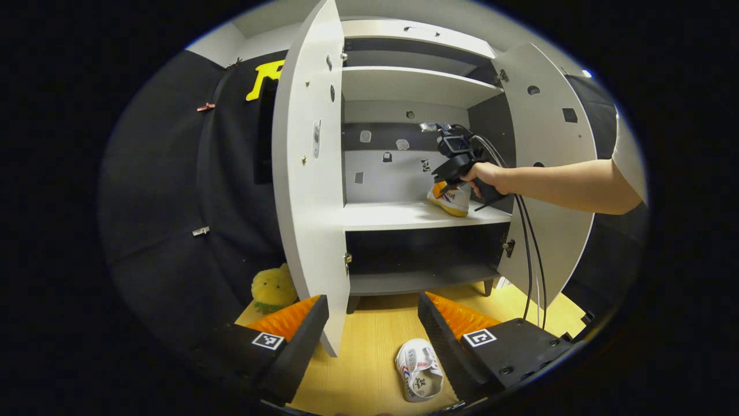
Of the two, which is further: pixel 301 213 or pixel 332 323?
pixel 332 323

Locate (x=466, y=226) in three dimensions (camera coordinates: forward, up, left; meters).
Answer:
(0.658, -0.080, -0.392)

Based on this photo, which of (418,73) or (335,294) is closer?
(335,294)

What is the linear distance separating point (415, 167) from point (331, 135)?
0.430m

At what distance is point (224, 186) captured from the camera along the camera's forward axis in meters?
0.671

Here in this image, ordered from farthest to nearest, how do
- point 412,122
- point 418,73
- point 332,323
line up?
point 412,122
point 418,73
point 332,323

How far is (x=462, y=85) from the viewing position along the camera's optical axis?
380mm

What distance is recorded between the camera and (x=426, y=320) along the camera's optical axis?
11.0cm

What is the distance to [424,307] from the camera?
123 mm

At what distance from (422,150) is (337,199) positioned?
448mm

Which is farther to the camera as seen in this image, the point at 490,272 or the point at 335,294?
the point at 490,272

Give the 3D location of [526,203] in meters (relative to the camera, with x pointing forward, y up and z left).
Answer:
(0.322, 0.016, -0.383)

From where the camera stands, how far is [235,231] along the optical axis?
72.5 cm

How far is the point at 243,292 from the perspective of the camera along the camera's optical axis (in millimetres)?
759

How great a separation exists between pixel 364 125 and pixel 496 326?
2.282ft

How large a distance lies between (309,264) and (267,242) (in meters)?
0.751

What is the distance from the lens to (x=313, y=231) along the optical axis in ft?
0.636

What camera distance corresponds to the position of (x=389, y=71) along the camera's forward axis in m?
0.356

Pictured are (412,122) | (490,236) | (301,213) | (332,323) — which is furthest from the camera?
(412,122)

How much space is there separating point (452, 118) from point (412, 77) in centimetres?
29.6

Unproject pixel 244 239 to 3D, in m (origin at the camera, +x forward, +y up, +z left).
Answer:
(0.747, -0.170, 0.607)

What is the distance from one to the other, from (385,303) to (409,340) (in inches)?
6.67

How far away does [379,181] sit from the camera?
0.656 metres
